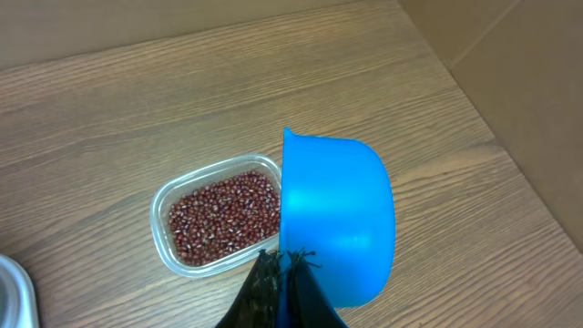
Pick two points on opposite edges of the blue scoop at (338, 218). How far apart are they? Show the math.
Real span ≈ 3.8 cm
Edges: (281, 216), (394, 221)
Span in the image = √((394 − 281)² + (221 − 216)²) = 113 px
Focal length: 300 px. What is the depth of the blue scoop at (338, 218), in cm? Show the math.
Depth = focal length × real span / span in the image = 300 × 3.8 / 113 = 10.1 cm
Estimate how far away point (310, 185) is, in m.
0.098
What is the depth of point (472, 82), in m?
0.548
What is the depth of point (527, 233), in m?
0.470
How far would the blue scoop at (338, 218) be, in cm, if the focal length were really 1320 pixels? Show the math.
Depth = focal length × real span / span in the image = 1320 × 3.8 / 113 = 44.4 cm
